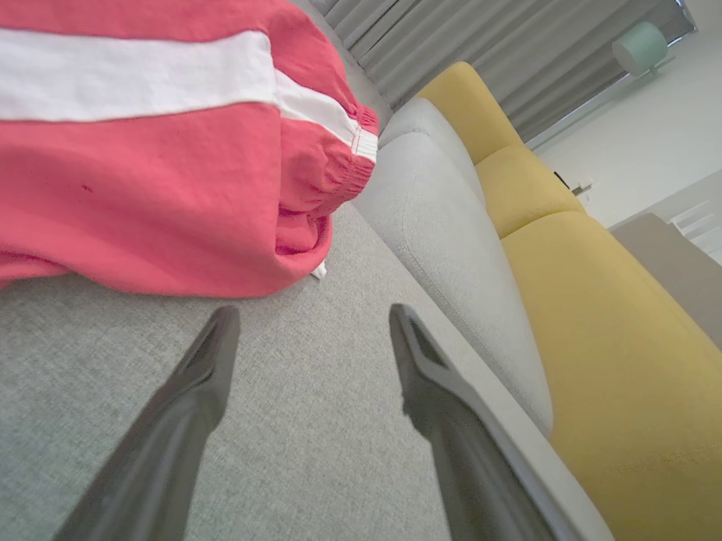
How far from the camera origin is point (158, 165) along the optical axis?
5.58 inches

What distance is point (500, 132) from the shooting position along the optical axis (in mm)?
2666

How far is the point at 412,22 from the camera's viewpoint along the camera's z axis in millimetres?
3143

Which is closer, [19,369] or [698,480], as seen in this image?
[19,369]

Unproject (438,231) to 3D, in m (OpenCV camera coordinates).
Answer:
(0.145, -0.075, 0.757)

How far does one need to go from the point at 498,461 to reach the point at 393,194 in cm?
79.2

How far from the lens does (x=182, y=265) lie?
0.15 m

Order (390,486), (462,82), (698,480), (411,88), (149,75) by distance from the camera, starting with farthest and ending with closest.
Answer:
(411,88)
(462,82)
(698,480)
(390,486)
(149,75)

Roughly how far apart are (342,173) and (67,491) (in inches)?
7.88

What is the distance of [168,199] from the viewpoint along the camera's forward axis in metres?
0.14

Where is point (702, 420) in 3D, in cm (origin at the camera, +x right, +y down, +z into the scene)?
(61.1, 27.0, 72.2)

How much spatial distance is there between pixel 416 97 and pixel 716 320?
2120 mm

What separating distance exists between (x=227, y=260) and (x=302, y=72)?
12.6 cm

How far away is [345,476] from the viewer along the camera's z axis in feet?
0.62

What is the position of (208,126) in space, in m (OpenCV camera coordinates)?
(-0.064, -0.061, 0.156)

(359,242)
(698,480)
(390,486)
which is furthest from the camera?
(698,480)

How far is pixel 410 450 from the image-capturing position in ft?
0.80

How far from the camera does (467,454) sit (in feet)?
0.23

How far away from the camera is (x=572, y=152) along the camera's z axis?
2.72 m

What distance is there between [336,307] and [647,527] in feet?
3.04

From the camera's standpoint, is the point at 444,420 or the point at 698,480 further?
the point at 698,480

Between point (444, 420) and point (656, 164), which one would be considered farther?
point (656, 164)

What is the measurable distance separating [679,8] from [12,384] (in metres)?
4.18
